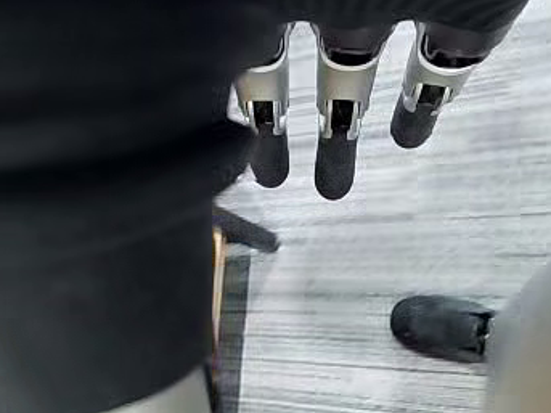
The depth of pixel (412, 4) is 0.082 meters.
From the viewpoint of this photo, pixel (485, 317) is 0.480 meters away.
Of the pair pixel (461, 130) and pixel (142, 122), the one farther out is pixel (461, 130).
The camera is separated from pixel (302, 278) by 0.615 meters.
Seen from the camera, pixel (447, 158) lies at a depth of 0.564 meters.
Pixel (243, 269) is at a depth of 0.658 meters.
